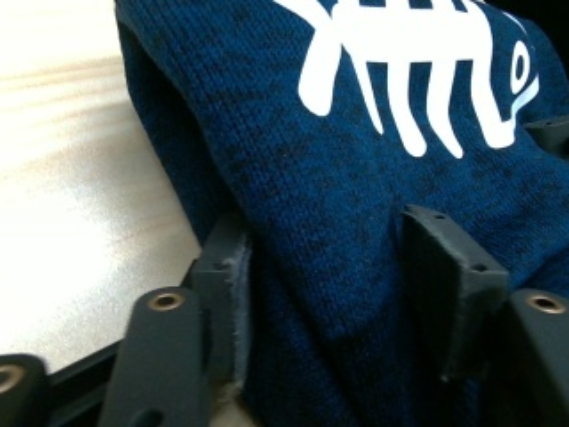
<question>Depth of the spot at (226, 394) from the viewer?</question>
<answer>8.2 cm</answer>
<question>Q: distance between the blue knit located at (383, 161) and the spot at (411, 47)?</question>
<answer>3.6 cm</answer>
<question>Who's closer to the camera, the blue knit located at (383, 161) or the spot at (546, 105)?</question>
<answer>the blue knit located at (383, 161)</answer>
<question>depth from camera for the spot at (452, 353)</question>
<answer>7.0 cm</answer>
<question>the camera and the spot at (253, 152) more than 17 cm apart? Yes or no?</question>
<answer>no</answer>
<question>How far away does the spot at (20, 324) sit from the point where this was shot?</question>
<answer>8.5 cm</answer>
